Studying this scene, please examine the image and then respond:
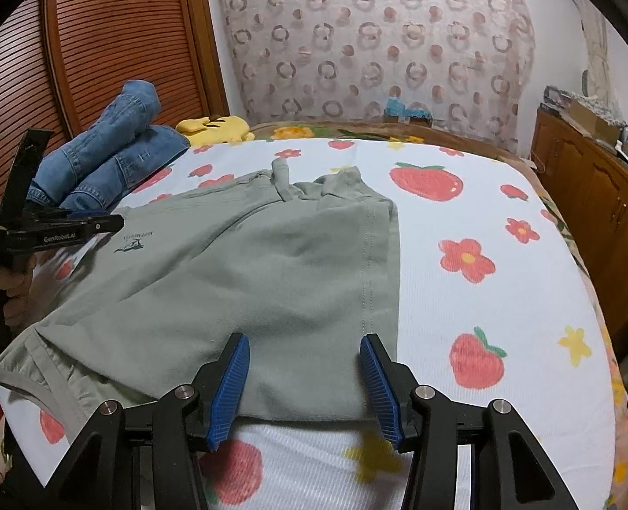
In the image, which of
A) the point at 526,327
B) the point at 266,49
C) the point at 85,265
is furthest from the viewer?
the point at 266,49

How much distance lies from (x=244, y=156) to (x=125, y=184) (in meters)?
0.177

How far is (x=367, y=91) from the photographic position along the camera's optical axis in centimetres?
166.9

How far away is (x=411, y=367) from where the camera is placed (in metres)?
0.115

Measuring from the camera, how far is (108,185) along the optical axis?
278 millimetres

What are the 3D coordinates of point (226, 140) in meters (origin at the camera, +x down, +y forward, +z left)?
(-0.475, 1.019, 0.352)

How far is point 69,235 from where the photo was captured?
0.166 meters

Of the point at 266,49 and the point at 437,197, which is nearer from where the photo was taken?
the point at 437,197

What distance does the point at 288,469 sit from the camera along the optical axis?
0.084m

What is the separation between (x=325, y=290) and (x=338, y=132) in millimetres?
1191

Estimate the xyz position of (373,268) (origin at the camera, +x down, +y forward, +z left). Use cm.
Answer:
(0.8, 17.1, -3.8)

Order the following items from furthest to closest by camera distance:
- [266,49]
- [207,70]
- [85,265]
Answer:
[266,49] > [207,70] > [85,265]

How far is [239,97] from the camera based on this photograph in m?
1.935

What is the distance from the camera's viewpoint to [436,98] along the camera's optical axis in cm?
153.1

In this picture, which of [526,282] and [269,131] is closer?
[526,282]

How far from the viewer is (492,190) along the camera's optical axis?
0.802 feet

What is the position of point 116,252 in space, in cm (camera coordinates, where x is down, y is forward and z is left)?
(-0.5, 21.6, 19.1)

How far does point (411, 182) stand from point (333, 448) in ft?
0.785

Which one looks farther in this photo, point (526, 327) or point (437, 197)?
point (437, 197)

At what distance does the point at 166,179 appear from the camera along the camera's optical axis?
34.5cm

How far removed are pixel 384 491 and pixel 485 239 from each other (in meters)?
0.180

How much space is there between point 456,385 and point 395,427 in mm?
60

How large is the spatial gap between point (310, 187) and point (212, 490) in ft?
0.757
